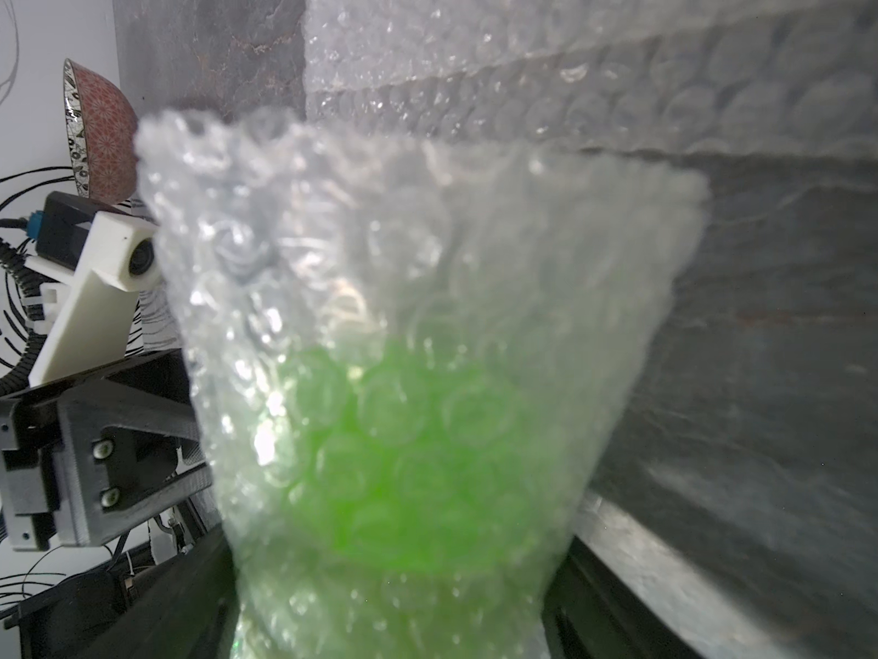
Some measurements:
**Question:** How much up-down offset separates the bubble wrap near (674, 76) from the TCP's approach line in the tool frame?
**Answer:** Up 0.098 m.

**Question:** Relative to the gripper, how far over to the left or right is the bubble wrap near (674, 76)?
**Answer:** Right 0.060 m.

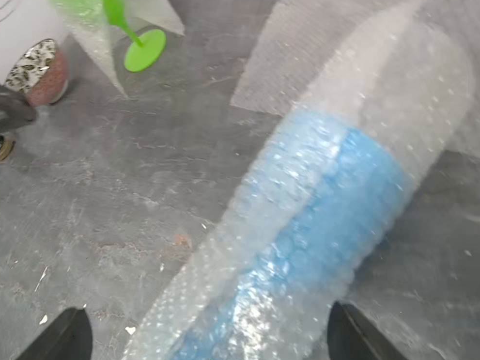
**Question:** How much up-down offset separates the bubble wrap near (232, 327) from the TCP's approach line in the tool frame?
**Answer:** Down 0.081 m.

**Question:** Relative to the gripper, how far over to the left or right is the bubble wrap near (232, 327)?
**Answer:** Right 0.012 m.

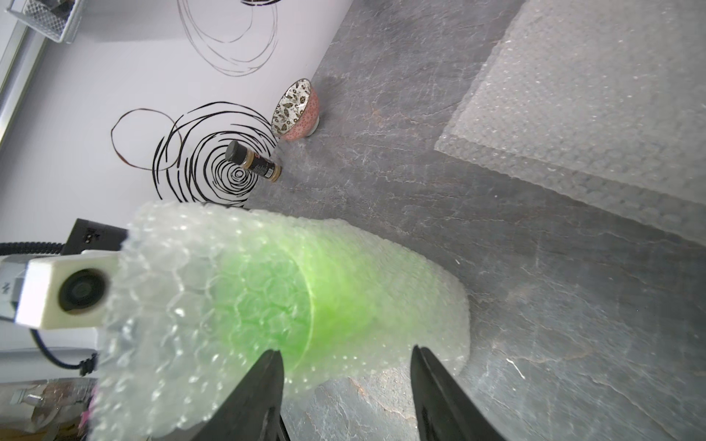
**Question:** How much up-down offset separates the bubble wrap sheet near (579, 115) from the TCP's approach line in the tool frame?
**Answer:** Up 0.068 m.

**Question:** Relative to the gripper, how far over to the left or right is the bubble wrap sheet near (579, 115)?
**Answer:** Right 0.202 m.

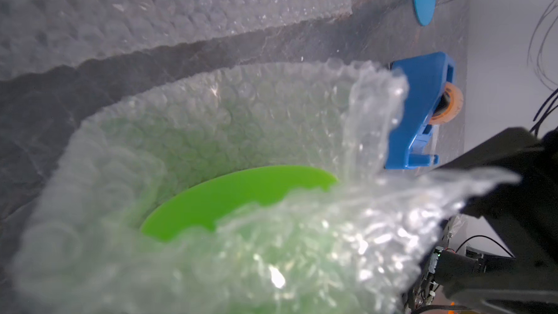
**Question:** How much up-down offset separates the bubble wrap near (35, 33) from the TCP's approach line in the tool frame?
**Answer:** Up 0.099 m.

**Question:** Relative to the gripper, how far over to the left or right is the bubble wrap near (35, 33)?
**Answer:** Left 0.082 m.

